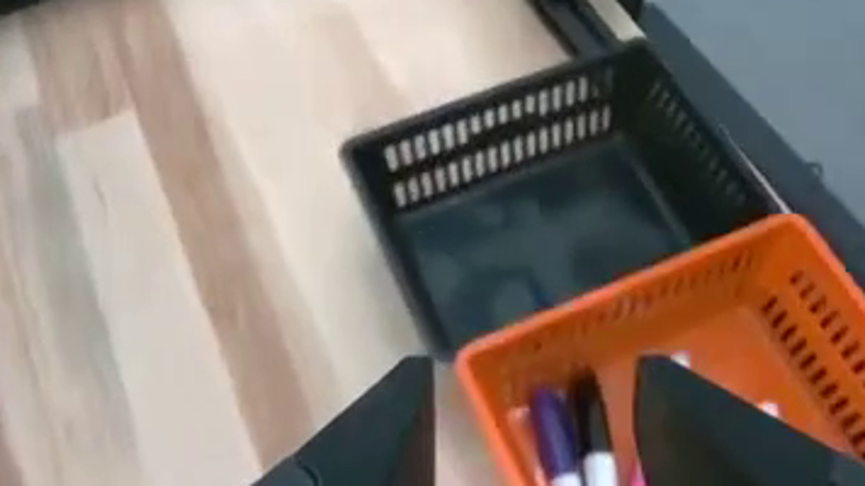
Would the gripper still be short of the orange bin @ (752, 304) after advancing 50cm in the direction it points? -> No
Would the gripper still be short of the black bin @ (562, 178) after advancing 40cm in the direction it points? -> No
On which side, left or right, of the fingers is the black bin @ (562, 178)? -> The black bin @ (562, 178)? right.
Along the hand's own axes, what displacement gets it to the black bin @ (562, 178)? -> It's 4.0cm right, 5.1cm down and 28.4cm forward in the gripper's frame.
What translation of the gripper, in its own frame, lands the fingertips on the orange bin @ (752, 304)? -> It's 11.9cm right, 9.1cm down and 22.2cm forward.
